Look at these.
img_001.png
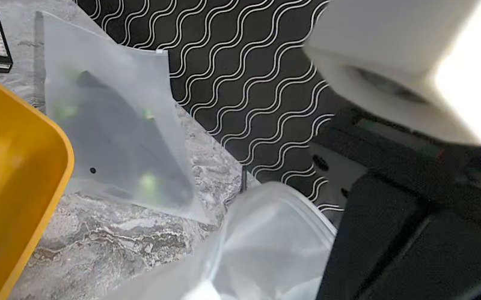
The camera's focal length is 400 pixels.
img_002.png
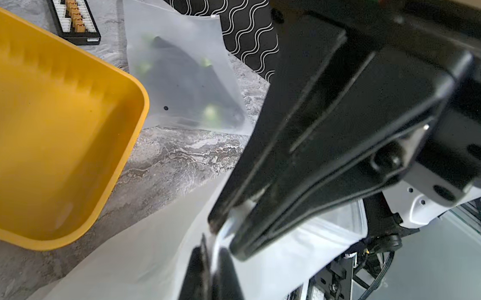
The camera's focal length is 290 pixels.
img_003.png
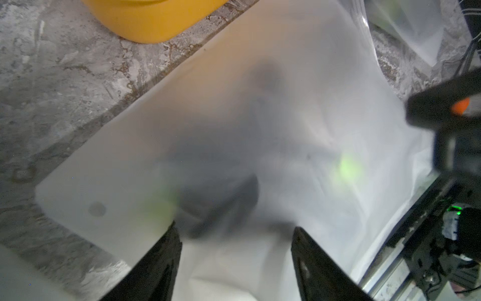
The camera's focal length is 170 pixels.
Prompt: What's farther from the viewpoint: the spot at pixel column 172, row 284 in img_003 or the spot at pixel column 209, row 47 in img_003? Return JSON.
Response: {"estimate": "spot at pixel column 209, row 47 in img_003"}

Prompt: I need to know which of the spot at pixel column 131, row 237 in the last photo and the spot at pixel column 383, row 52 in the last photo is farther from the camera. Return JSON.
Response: {"estimate": "spot at pixel column 383, row 52 in the last photo"}

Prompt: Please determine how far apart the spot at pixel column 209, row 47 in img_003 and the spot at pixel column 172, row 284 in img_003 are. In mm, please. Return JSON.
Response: {"estimate_mm": 171}

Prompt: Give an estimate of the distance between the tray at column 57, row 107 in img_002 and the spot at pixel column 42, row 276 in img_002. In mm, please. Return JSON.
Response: {"estimate_mm": 215}

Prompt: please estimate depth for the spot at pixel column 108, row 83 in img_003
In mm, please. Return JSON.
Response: {"estimate_mm": 136}

